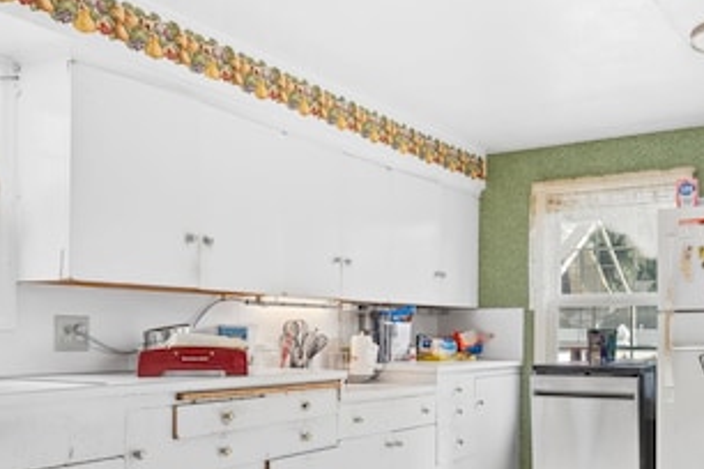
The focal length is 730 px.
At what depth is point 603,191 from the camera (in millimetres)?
4577

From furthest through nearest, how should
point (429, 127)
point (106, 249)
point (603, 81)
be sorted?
point (429, 127) > point (603, 81) > point (106, 249)

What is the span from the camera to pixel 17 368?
296 cm

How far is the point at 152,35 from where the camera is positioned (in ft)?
10.3

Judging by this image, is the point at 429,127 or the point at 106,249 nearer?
the point at 106,249

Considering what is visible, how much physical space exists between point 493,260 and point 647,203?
1.13 meters

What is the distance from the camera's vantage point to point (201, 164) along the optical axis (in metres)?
3.29

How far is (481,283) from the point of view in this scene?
5069 millimetres

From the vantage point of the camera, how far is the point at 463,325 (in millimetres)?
5056

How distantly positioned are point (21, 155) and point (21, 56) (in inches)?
13.7

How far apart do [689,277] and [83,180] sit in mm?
2673

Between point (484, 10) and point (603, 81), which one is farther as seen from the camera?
point (603, 81)

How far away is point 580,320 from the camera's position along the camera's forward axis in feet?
15.3

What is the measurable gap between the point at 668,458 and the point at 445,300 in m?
1.79

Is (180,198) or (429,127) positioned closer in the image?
(180,198)

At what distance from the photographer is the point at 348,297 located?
398 centimetres

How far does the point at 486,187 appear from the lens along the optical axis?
16.9ft

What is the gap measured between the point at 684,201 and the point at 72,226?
2875 millimetres

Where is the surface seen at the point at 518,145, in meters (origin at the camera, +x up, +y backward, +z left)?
(0.59, -4.93, -1.13)

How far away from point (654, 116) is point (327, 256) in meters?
2.04

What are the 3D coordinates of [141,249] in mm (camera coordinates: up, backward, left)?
(-75, -3030, 780)

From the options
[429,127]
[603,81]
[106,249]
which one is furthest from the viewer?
[429,127]

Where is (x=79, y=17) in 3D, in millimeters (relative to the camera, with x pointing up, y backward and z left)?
(733, -2918, 914)
